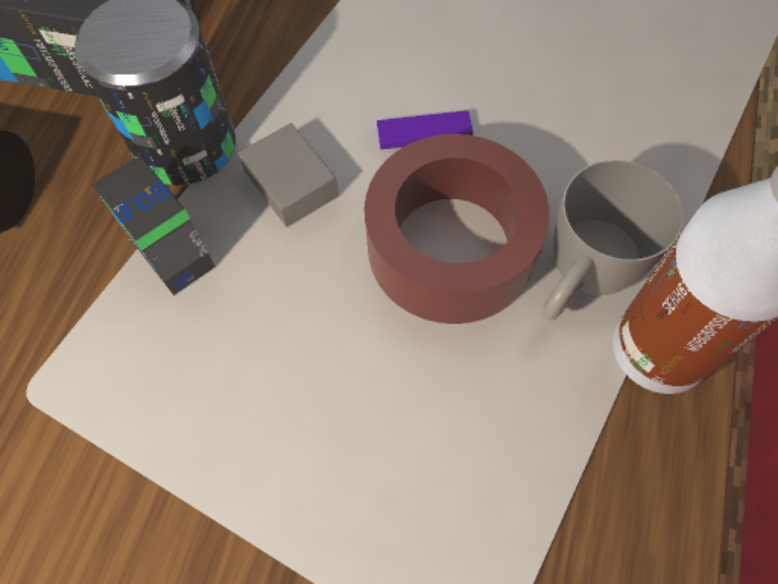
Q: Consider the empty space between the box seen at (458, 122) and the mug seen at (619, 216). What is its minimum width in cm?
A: 9.4
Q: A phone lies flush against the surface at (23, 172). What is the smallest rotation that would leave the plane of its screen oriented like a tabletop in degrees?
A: 90
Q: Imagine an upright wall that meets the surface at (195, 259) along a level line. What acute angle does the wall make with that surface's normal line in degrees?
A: 90
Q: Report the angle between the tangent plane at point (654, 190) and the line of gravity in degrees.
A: 2
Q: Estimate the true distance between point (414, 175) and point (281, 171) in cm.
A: 9.3
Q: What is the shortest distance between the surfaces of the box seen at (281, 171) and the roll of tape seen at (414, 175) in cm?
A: 3.1
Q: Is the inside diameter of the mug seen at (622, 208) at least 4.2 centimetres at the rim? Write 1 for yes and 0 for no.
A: 1
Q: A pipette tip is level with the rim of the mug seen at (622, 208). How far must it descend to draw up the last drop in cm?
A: 5.8
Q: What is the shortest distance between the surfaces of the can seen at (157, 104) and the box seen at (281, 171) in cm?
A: 1.3
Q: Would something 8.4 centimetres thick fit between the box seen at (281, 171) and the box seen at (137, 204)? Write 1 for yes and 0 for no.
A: 0
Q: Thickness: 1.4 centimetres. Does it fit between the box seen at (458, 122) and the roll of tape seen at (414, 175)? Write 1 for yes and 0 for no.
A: 1
